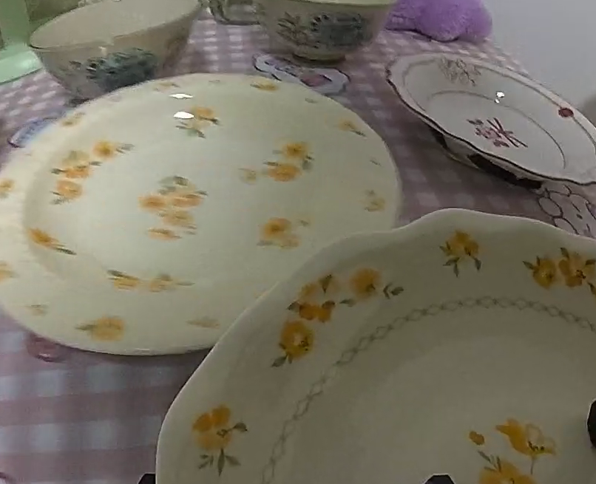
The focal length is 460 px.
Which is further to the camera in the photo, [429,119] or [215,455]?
[429,119]

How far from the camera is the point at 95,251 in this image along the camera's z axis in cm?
20.1

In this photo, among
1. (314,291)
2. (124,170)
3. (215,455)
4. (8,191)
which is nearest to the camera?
(215,455)

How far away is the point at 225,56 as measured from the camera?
388mm

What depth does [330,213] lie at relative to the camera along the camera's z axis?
197 millimetres

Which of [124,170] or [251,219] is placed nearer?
[251,219]

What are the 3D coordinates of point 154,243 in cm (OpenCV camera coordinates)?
(-6.7, -0.1, 20.9)

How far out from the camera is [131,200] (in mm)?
230

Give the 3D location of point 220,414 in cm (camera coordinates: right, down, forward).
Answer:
(-1.8, 3.9, 9.8)

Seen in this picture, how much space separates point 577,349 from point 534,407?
0.097ft

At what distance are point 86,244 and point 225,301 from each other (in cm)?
9.3

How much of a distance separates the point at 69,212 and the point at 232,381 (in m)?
0.161

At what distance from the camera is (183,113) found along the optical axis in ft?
0.881

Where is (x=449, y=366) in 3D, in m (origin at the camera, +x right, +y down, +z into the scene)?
(0.048, 0.037, 0.133)

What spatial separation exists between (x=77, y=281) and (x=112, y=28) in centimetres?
25.8

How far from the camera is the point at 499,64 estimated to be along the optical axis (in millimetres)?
447

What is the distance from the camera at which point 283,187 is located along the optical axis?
0.774 ft

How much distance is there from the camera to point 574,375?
0.441ft

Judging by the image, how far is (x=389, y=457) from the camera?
115mm

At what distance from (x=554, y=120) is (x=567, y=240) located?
240mm

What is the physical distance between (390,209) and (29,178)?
7.08 inches

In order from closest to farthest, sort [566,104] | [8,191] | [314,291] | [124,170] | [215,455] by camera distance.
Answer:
[215,455], [314,291], [8,191], [124,170], [566,104]

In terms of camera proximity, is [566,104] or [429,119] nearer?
[429,119]
